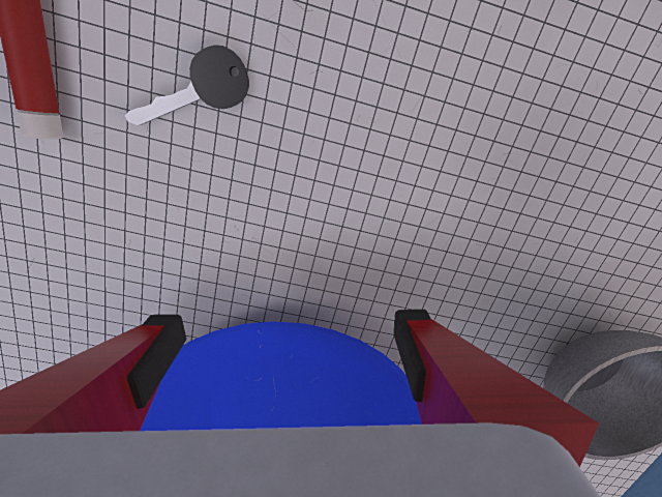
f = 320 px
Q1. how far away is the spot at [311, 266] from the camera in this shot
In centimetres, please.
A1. 17 centimeters

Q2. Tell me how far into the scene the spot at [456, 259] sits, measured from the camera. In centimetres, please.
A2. 18 centimeters

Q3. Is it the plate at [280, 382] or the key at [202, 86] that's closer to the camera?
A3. The key

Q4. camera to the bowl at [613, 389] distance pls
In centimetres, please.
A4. 20 centimeters

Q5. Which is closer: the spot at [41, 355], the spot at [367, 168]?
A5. The spot at [367, 168]

